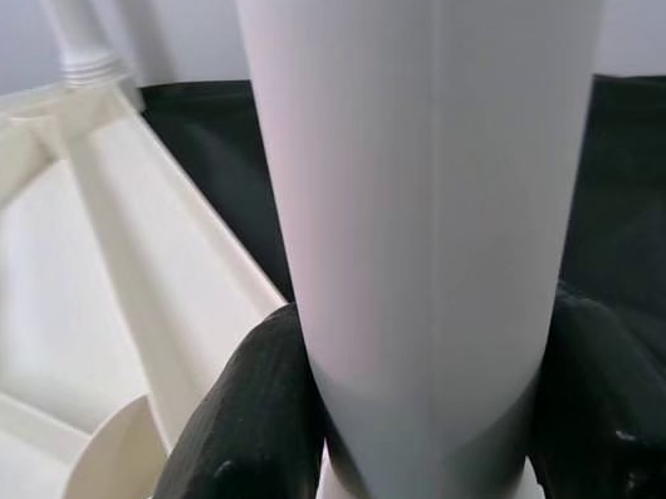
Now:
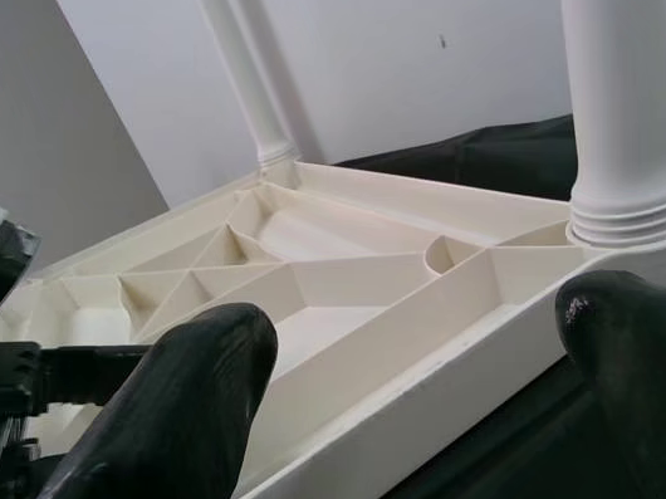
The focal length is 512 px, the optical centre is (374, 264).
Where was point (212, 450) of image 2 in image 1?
on the gripper
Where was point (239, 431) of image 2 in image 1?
on the gripper
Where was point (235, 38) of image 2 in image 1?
out of view
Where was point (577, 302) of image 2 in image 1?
on the gripper
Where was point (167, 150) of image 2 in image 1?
out of view
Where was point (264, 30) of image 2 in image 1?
out of view
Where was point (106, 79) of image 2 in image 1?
out of view
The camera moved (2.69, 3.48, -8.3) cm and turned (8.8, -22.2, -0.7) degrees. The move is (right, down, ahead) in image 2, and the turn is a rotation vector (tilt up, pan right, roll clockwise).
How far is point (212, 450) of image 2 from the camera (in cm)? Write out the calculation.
Match in image 1: it moves with the camera, so can't triangulate
Depth by eye ≈ 7.0 cm
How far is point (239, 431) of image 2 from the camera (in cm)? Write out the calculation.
Match in image 1: it moves with the camera, so can't triangulate
Depth by eye ≈ 8.0 cm
